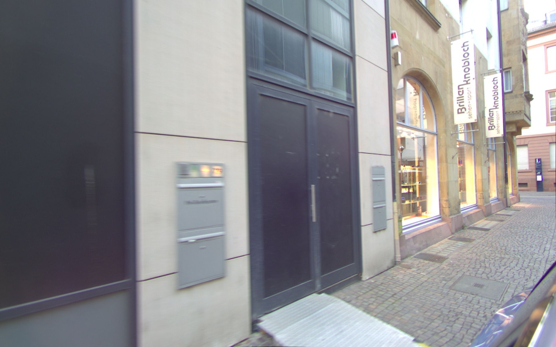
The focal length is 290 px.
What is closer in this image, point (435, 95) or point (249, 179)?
point (249, 179)

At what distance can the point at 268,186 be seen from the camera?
9.54 ft

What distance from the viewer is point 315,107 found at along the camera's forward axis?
3446 millimetres

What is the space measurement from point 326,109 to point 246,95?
4.28ft

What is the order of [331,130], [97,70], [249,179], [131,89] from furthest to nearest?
[331,130], [249,179], [131,89], [97,70]

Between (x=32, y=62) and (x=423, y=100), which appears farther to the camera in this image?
(x=423, y=100)

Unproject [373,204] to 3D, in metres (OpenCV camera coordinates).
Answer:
(1.46, 0.48, 4.25)

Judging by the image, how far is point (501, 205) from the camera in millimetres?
11760

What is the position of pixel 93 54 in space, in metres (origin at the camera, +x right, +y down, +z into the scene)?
(-1.20, -0.74, 1.91)

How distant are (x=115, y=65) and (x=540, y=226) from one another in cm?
1053

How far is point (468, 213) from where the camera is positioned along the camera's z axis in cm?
845

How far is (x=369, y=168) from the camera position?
4.21 meters

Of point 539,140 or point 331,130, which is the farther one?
point 539,140

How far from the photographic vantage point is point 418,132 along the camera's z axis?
25.8ft

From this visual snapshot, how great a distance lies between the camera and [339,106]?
382cm

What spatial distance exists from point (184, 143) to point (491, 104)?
1185 centimetres

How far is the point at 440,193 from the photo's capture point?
24.2 ft

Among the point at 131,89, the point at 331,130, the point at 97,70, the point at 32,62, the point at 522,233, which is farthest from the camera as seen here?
the point at 522,233

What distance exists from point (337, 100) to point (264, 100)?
4.40ft

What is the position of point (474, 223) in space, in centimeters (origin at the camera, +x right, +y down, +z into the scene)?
(585, 151, 842)

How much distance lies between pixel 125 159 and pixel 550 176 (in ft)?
109

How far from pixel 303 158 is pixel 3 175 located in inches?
98.3

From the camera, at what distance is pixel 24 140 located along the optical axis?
163 centimetres
